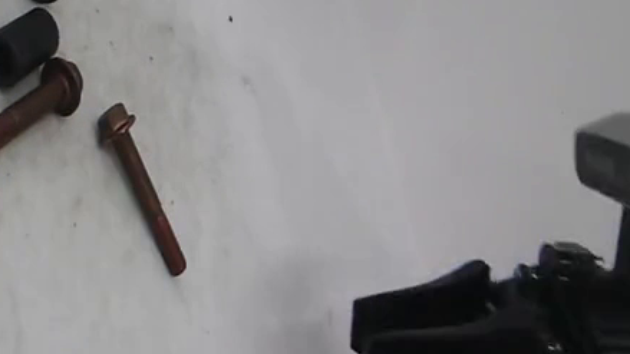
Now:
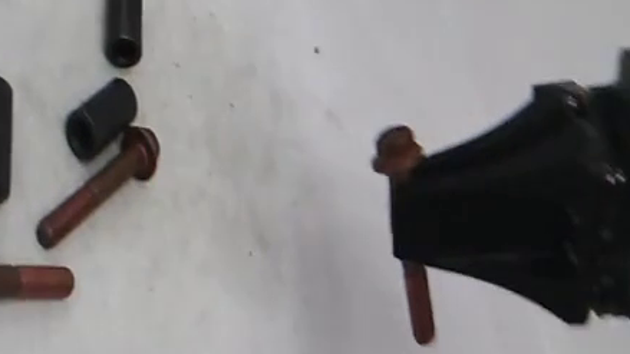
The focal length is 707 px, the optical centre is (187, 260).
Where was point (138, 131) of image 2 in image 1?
[61, 63]
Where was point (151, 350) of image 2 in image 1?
[75, 288]
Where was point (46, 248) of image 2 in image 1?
out of view
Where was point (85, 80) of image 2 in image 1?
[2, 9]
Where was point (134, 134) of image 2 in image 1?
[56, 66]
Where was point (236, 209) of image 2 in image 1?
[157, 159]
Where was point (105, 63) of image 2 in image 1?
out of view
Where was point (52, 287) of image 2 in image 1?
out of view
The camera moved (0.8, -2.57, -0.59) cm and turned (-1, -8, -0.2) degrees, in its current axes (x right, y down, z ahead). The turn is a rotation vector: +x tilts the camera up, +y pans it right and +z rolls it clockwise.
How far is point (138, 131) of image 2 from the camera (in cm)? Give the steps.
Same point in image 1: (61, 63)
Lens distortion: small
Corrected for the turn = (61, 63) rotated by (1, 8, 0.2) degrees = (161, 52)
Parallax in y = 52 - 131 = -79 px
Pixels from centre = 52 - 260 = -208 px
Depth = (focal length * move down - pixels from centre * move ahead) / parallax = (707 * (-2.57) - (-208) * (-0.59)) / (-79) = (-1816.99 - 122.72) / (-79) = -1939.71 / (-79) = 24.6 cm
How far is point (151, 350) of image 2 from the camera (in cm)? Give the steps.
Same point in image 1: (75, 288)
Lens distortion: small
Corrected for the turn = (75, 288) rotated by (1, 8, 0.2) degrees = (175, 275)
Parallax in y = 275 - 350 = -75 px
Pixels from centre = 275 - 260 = 15 px
Depth = (focal length * move down - pixels from centre * move ahead) / parallax = (707 * (-2.57) - 15 * (-0.59)) / (-75) = (-1816.99 - (-8.85)) / (-75) = -1808.14 / (-75) = 24.1 cm
